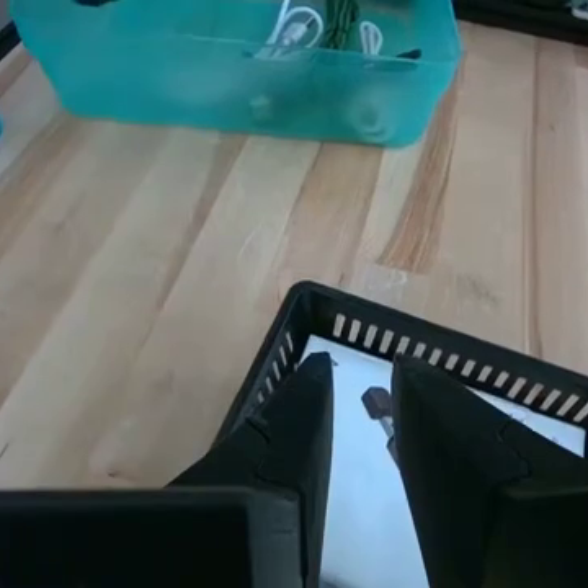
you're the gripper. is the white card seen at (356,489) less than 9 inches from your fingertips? yes
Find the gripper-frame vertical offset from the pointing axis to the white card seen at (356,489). down 3.0 inches
